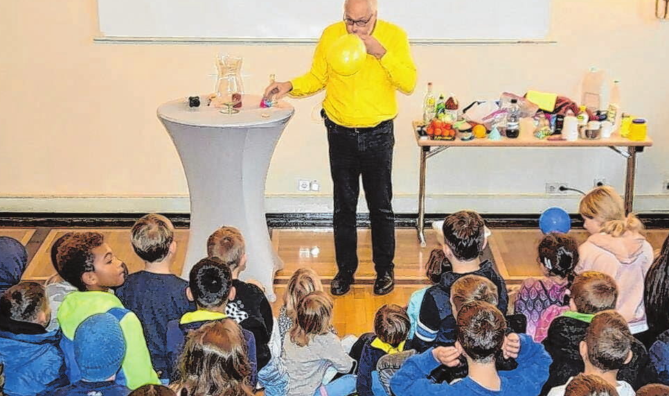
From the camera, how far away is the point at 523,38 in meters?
6.06

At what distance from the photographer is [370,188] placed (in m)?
5.19

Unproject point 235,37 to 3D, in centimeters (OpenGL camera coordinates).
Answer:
(-66, 106, -608)

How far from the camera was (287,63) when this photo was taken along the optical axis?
6.12 meters

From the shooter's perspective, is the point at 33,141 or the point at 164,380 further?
the point at 33,141

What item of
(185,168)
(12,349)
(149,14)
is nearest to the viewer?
(12,349)

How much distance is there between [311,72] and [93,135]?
1919mm

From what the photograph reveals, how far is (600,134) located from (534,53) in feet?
2.38

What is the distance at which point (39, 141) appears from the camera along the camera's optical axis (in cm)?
638

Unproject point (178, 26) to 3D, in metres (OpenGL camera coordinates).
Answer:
(-1.03, 1.13, -6.05)

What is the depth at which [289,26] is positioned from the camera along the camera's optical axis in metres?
6.04

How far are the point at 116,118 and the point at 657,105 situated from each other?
3.70 meters

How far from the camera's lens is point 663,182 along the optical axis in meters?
6.40

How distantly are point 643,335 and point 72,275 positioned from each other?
239 centimetres

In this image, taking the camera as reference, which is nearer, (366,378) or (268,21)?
(366,378)

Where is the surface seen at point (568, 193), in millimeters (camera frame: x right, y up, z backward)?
(1651, 34, -6417)

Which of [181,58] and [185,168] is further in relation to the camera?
[181,58]

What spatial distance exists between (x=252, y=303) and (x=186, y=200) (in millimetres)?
3022

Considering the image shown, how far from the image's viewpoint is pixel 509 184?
6419 millimetres

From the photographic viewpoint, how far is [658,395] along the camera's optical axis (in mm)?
2575

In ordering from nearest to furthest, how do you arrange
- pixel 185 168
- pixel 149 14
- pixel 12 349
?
pixel 12 349, pixel 185 168, pixel 149 14

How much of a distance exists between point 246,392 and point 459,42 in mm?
3766

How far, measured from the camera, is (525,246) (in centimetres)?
603
